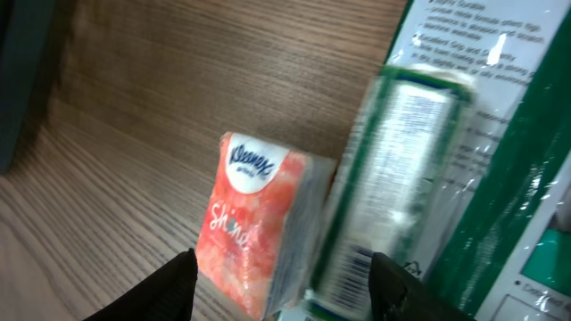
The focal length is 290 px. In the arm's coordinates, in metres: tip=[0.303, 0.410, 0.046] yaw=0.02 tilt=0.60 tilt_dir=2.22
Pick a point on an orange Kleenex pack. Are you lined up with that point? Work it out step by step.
Orange Kleenex pack: at (262, 219)
Going straight down, the gripper lands at: (313, 242)
Offset right in the image ≈ -0.019 m
Offset up in the image ≈ 0.010 m
Image right, in the arm's axes = (cos(yaw), sin(yaw)) = (cos(0.02), sin(0.02)) = (1.000, 0.020)
Image up, in the arm's axes = (-sin(yaw), cos(yaw)) = (-0.020, 1.000)
Move = offset right × image right + offset up × image up = -0.019 × (1.000, 0.020) + 0.010 × (-0.020, 1.000) = (-0.019, 0.010) m
Goal = tip + move = (0.303, 0.410) + (-0.019, 0.010) = (0.284, 0.420) m
Distance to move = √((-0.019)² + 0.010²) = 0.021 m
Lined up (within 0.02 m)? 0.021 ≥ 0.02, so no
